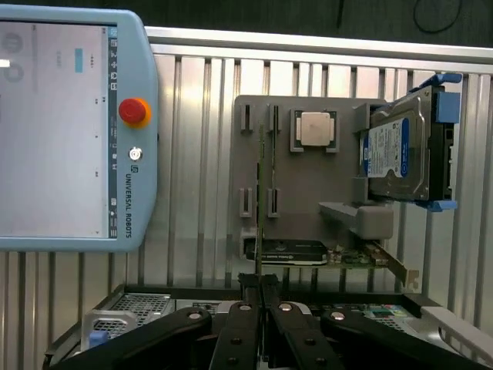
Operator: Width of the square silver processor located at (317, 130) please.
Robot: around 4.6 centimetres
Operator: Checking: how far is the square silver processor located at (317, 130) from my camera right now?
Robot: around 39.3 centimetres
